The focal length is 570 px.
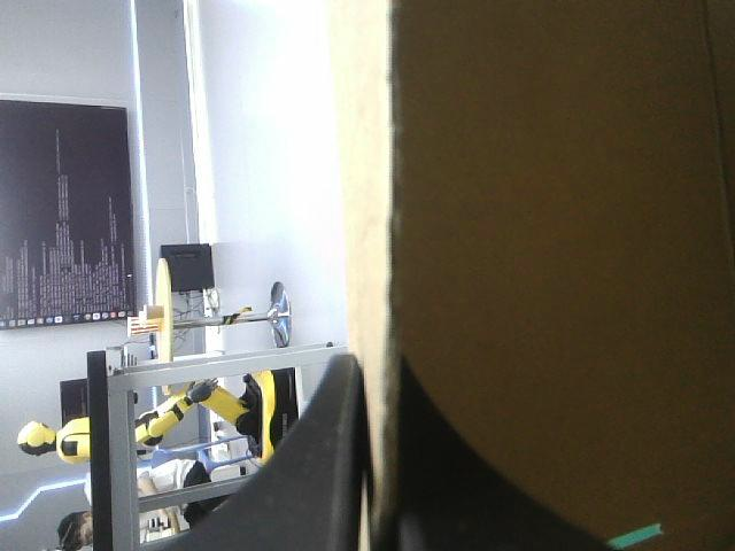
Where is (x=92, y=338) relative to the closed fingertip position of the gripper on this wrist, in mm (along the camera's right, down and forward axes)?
(-1685, 537, 3450)

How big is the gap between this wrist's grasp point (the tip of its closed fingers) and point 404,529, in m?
0.06

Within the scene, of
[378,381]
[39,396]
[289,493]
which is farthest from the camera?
[39,396]

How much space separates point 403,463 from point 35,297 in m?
3.92

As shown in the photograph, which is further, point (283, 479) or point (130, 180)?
point (130, 180)

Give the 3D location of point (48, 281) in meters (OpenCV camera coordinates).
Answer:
(-1.915, 0.212, 3.501)

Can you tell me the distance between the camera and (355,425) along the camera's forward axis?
9.0 centimetres

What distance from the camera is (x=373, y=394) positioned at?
0.10 m

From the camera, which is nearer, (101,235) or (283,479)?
(283,479)

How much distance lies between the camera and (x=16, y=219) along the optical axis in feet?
11.33

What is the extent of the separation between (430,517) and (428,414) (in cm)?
2.7

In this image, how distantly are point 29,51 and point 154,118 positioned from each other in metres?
0.81

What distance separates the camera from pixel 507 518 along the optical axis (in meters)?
0.06

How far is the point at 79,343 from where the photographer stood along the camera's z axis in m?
3.54

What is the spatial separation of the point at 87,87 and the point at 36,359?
1734 mm

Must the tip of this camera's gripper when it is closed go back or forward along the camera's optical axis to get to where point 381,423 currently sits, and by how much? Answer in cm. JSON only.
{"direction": "back", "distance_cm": 3.2}

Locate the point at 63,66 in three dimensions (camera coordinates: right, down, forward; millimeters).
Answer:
(-1894, -1151, 3639)

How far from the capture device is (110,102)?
12.298 feet

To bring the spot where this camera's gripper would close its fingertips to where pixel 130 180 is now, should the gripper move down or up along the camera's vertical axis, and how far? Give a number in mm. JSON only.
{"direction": "up", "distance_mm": 468}

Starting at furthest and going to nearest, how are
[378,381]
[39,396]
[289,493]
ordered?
[39,396] > [378,381] > [289,493]

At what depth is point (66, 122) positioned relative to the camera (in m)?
3.62

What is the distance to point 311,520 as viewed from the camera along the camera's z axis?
0.208 ft

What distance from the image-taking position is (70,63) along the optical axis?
3.66m

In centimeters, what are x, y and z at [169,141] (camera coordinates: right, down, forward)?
(-130.6, -71.4, 385.9)

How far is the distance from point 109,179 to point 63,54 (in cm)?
83.2

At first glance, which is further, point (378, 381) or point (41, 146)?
point (41, 146)
